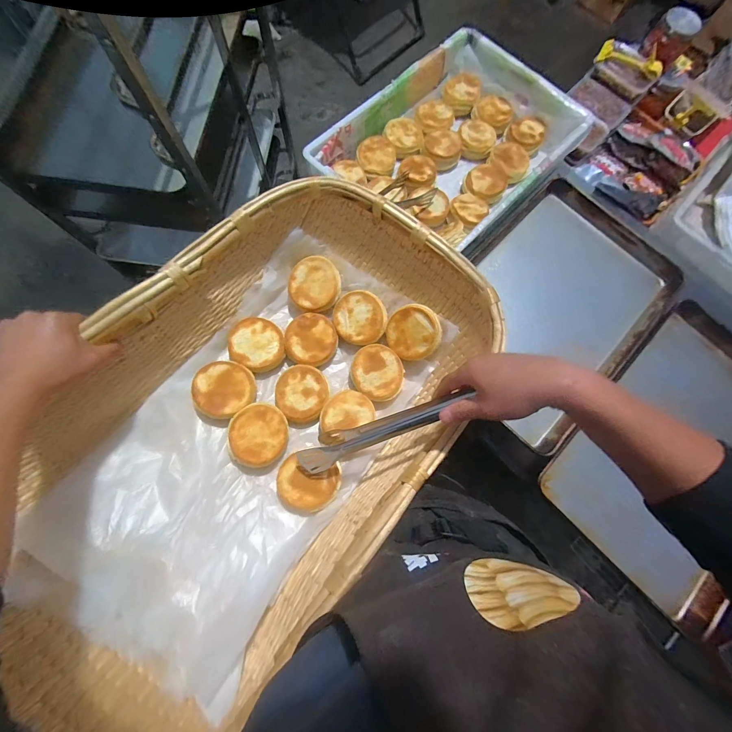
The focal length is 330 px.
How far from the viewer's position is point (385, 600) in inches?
10.10

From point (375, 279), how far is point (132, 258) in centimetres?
80.7

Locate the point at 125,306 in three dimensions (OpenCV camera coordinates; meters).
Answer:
(-0.322, -0.079, 0.435)

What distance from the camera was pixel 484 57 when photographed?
88.3 centimetres

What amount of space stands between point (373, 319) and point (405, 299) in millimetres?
74

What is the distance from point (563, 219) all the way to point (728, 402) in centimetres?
60.8

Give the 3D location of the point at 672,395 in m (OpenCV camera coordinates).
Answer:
(0.812, 0.077, 0.863)

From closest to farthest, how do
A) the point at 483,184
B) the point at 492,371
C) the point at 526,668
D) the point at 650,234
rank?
the point at 526,668, the point at 492,371, the point at 483,184, the point at 650,234

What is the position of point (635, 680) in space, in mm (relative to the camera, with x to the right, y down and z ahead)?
(138, 161, 166)

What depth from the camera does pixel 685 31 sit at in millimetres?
905

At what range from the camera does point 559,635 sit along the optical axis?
0.201 meters

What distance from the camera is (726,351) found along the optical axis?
0.754m

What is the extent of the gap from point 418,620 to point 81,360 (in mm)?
458

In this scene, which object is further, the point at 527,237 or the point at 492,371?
the point at 527,237

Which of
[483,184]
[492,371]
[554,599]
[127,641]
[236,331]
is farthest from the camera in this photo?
[483,184]

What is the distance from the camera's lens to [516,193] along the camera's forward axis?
2.348 ft

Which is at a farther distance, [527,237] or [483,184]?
[527,237]

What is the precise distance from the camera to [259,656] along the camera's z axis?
40.6 cm

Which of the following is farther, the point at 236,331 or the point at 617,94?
the point at 617,94

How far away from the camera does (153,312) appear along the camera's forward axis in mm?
463

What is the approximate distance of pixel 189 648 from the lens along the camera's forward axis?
42.7 cm

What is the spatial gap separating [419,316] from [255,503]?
16.81 inches

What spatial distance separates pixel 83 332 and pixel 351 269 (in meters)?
0.412
